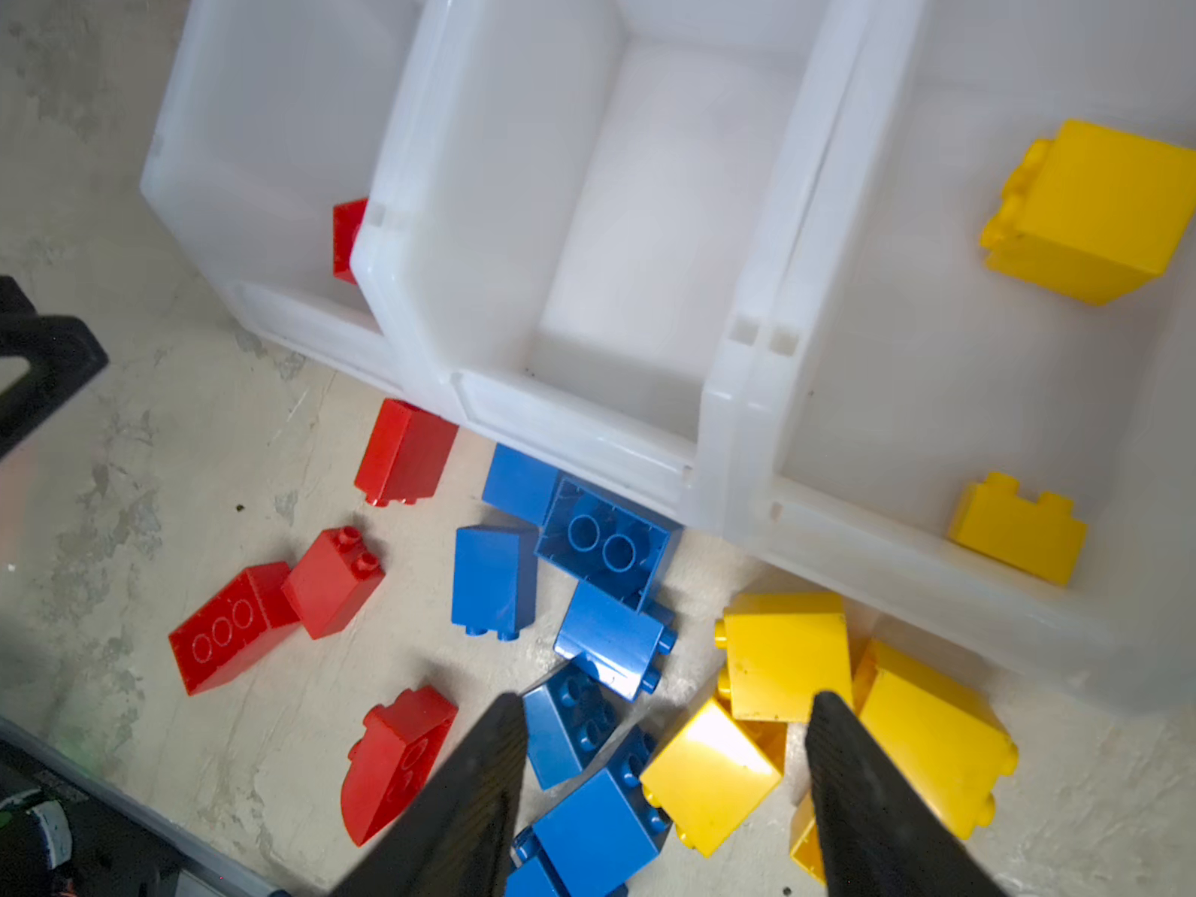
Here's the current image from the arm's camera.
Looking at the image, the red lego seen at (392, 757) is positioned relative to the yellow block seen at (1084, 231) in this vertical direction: down.
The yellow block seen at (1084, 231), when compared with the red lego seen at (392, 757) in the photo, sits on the right.
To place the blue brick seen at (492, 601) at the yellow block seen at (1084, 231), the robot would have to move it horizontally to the right in the image.
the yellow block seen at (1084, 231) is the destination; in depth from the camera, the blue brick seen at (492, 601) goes closer
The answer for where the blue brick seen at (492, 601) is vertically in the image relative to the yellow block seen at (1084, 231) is down.
